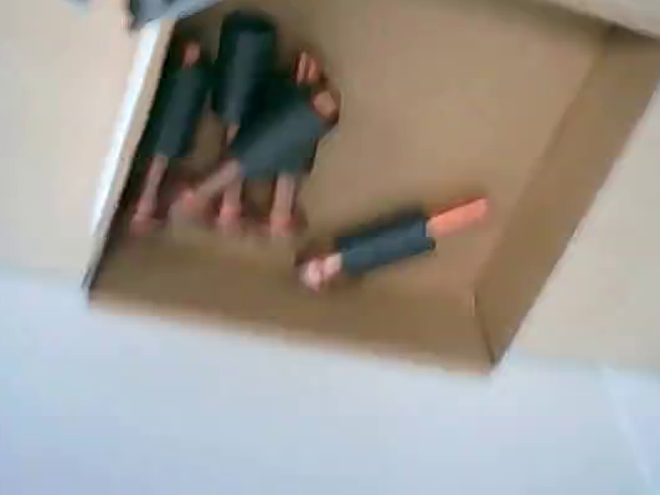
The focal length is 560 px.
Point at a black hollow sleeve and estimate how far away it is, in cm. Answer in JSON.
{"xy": [395, 240], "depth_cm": 31.9}
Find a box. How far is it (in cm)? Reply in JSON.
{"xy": [450, 117], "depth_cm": 30.7}
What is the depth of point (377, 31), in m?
0.277
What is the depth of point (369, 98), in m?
0.297
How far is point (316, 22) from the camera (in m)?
0.272
